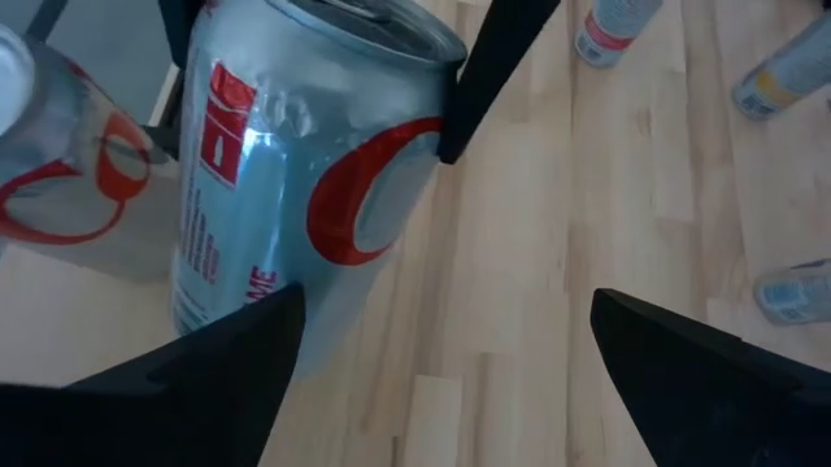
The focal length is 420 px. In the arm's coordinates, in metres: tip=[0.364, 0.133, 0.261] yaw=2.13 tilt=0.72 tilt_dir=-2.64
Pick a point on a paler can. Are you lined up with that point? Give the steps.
Paler can: pixel (321, 77)
Spot straight below the gripper: (417, 374)
Gap right in the image ≈ -0.029 m
Gap up in the image ≈ 0.032 m
Image right, in the arm's axes = (cos(yaw), sin(yaw)) = (cos(2.13), sin(2.13)) = (-0.531, 0.848)
Image up, in the arm's axes = (-sin(yaw), cos(yaw)) = (-0.848, -0.531)
Move = gap right * image right + gap up * image up = -0.029 * (-0.531, 0.848) + 0.032 * (-0.848, -0.531) = (-0.012, -0.042) m
Goal = tip + move = (0.364, 0.133) + (-0.012, -0.042) = (0.352, 0.091) m
Length of the move = sqrt((-0.012)^2 + (-0.042)^2) = 0.044 m
Lined up (within 0.02 m)? 0.044 >= 0.02, so no
